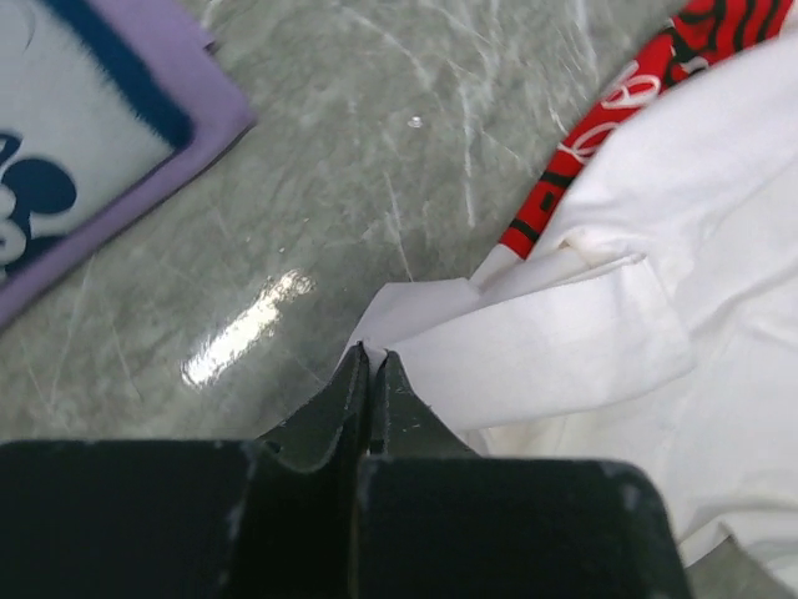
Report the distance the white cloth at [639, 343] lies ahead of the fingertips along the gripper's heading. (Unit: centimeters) Roughly 4.3cm.
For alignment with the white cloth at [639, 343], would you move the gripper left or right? Right for the white cloth at [639, 343].
